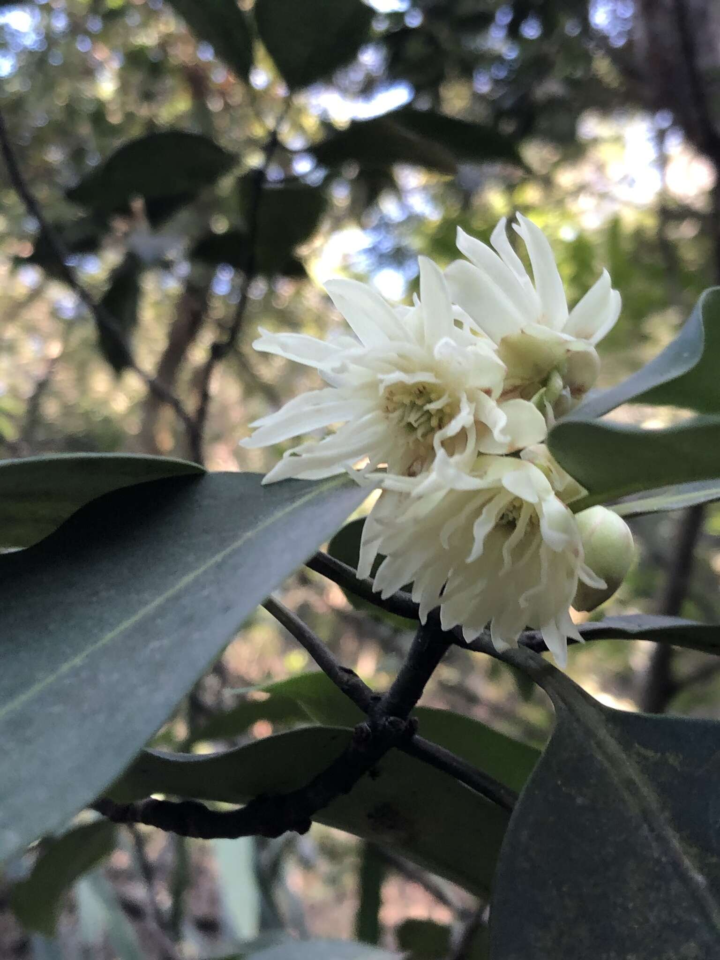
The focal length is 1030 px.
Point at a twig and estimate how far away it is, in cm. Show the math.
Position in the image: (324, 783)
Endpoints: (122, 823), (450, 641)
Span in the image = sqrt((450 - 122)**2 + (823 - 641)**2) = 375 px
Real span ~ 4.4 cm
Distance from the camera = focal length * real span / span in the image = 1030 * 4.4 / 375 = 12.1 cm
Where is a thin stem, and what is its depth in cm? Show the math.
Position in the image: (401, 691)
Endpoints: (269, 597), (514, 801)
Span in the image = sqrt((514 - 269)**2 + (801 - 597)**2) = 319 px
Real span ~ 3.8 cm
Distance from the camera = focal length * real span / span in the image = 1030 * 3.8 / 319 = 12.3 cm
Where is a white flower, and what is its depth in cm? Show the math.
Position in the image: (395, 387)
Endpoints: (254, 424), (505, 372)
Span in the image = sqrt((505 - 254)**2 + (424 - 372)**2) = 256 px
Real span ~ 2.8 cm
Distance from the camera = focal length * real span / span in the image = 1030 * 2.8 / 256 = 11.3 cm
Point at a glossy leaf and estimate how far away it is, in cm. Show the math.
Position in the image: (358, 810)
Endpoints: (142, 753), (502, 833)
Span in the image = sqrt((502 - 142)**2 + (833 - 753)**2) = 369 px
Real span ~ 4.7 cm
Distance from the camera = focal length * real span / span in the image = 1030 * 4.7 / 369 = 13.1 cm
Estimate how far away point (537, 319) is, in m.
0.117
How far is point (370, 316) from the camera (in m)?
0.113
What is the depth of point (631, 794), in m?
0.112
